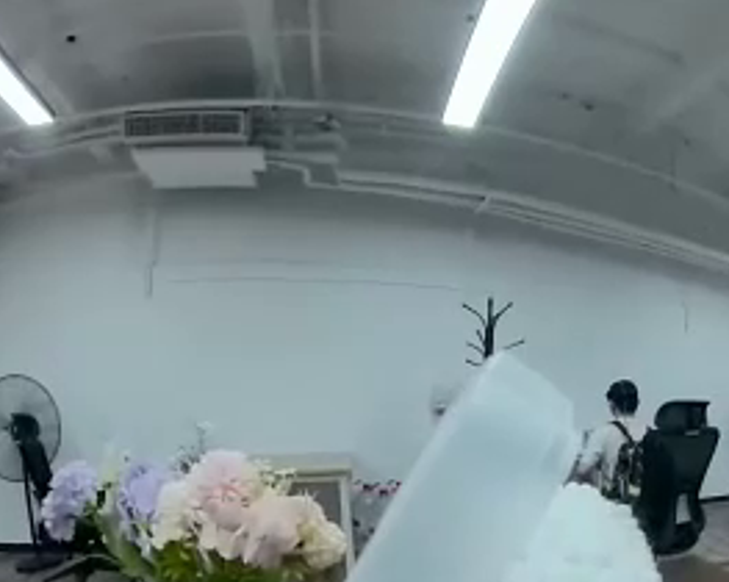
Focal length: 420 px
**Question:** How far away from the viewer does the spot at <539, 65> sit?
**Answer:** 2.90 meters

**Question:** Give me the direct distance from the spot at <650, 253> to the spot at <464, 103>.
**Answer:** 2.53 meters

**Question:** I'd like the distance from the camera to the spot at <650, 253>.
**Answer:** 3.56 meters

